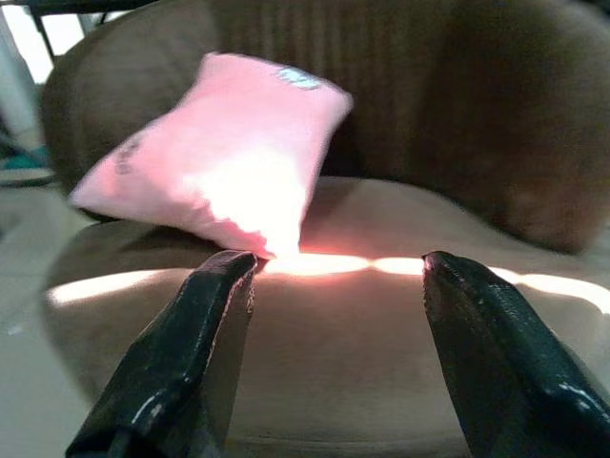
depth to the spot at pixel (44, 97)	23 inches
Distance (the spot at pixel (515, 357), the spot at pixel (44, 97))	29 inches
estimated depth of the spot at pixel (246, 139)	19 inches
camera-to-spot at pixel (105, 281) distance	19 inches
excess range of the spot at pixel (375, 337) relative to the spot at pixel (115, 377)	13 inches
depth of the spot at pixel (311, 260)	18 inches
